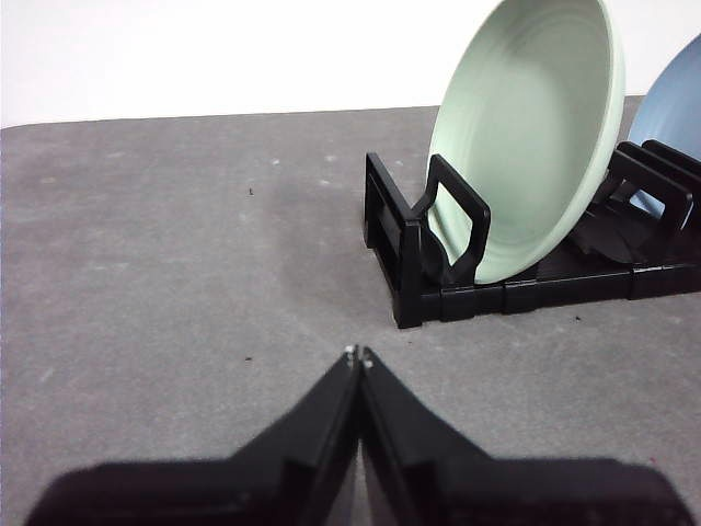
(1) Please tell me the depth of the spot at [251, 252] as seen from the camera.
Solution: approx. 40.3 centimeters
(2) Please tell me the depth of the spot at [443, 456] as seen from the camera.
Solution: approx. 7.8 centimeters
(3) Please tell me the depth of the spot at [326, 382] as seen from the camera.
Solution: approx. 10.7 centimeters
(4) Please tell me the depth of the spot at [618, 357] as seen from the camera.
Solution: approx. 30.5 centimeters
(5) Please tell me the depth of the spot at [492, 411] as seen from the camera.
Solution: approx. 27.0 centimeters
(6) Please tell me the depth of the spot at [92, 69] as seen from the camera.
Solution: approx. 66.2 centimeters
